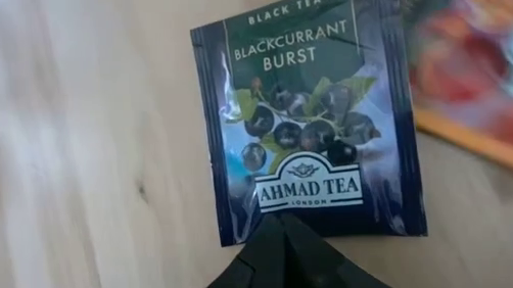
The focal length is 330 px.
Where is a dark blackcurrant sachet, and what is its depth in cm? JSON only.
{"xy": [301, 67], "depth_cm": 9.5}
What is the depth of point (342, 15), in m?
0.09
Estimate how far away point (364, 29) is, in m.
0.09
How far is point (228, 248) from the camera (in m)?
0.10
